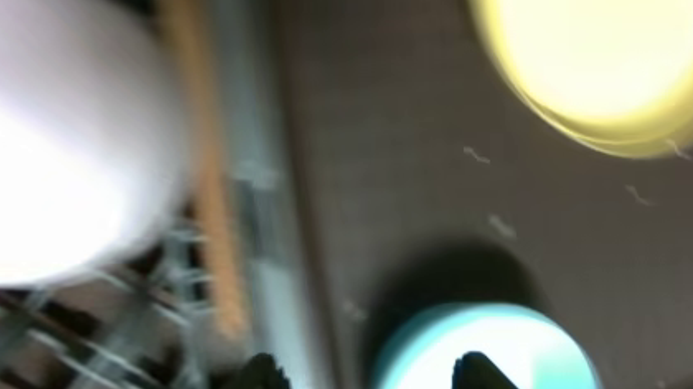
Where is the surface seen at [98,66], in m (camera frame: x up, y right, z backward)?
(0.039, -0.076, -0.166)

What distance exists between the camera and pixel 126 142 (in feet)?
0.554

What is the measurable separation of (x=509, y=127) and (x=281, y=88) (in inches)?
5.05

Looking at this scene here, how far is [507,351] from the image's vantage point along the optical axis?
0.290m

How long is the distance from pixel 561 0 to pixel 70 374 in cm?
32.0

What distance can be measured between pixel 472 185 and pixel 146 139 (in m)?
0.182

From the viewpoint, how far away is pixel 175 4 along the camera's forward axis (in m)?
0.244

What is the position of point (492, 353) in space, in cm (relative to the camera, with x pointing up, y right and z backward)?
(-8.7, 8.0, -29.2)

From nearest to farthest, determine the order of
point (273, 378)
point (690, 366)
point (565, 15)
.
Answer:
point (273, 378) → point (565, 15) → point (690, 366)

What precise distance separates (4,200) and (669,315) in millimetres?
361

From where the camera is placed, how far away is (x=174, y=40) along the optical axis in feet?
0.808

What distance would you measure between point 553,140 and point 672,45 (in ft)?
0.322

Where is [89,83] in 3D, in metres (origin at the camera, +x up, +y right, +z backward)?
(0.034, -0.078, -0.165)

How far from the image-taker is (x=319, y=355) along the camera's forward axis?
279 millimetres

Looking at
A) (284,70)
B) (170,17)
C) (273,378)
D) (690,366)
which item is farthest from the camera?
(690,366)

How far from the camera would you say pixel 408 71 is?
11.14 inches

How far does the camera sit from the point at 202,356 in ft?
0.853

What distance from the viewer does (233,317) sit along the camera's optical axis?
259mm

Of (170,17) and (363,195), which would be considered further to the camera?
(363,195)

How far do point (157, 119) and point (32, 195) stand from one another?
0.043 meters

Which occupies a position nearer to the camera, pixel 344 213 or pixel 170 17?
pixel 170 17

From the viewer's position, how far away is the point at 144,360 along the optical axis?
0.257 meters

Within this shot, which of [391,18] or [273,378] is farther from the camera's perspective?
[391,18]
